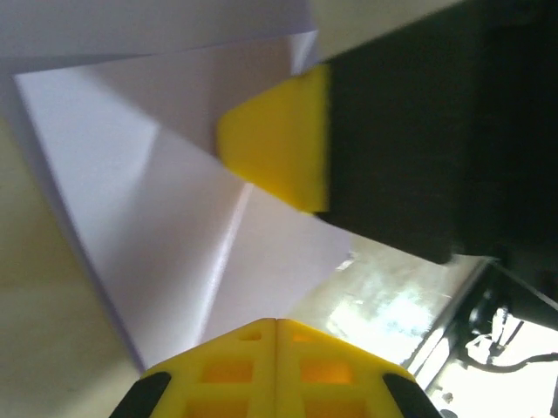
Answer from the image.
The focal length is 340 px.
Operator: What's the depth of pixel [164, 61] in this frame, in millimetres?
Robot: Approximately 90 mm.
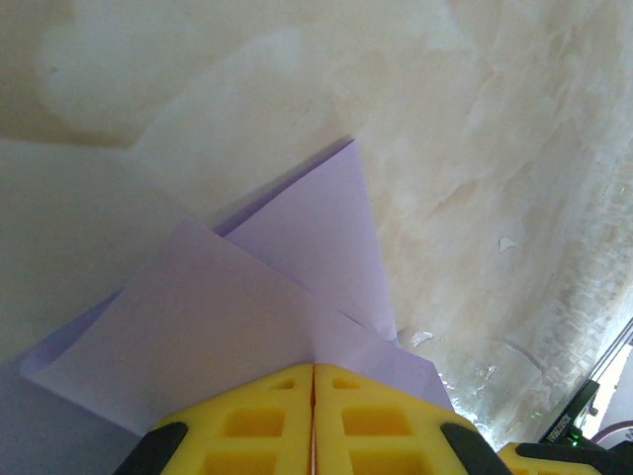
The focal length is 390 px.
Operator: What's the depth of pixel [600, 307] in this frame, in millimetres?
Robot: Approximately 316 mm.
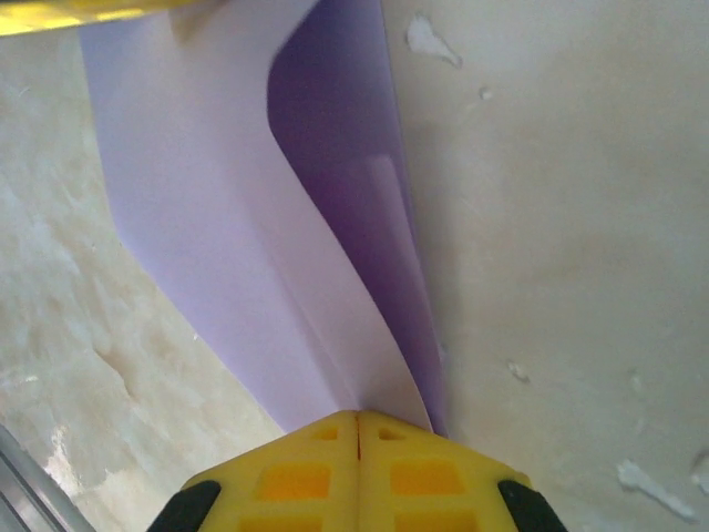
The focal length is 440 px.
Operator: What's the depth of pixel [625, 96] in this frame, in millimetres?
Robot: Approximately 60 mm.
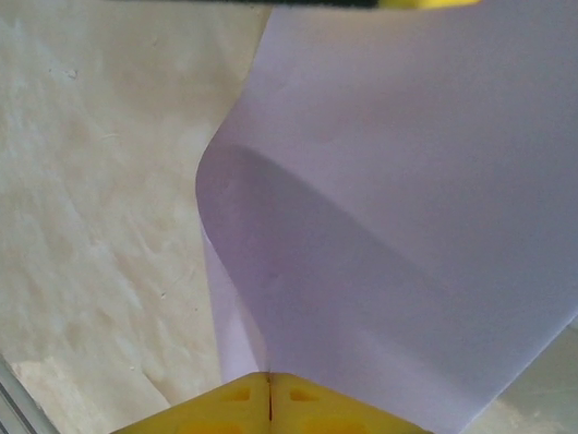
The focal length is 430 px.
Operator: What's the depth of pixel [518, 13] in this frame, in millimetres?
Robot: Approximately 89 mm.
